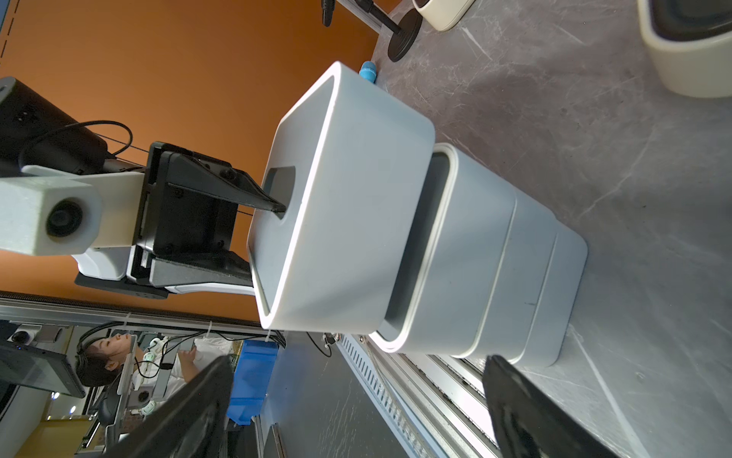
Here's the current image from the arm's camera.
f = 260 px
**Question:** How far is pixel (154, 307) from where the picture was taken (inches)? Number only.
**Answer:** 27.4

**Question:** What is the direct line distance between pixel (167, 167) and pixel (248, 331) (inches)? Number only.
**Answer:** 28.6

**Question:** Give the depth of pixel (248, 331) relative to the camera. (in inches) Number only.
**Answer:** 31.2

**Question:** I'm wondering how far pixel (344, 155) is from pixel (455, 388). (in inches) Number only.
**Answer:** 12.0

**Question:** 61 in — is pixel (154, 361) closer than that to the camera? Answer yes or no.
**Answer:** yes

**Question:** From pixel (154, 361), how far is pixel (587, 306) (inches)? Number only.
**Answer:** 37.4

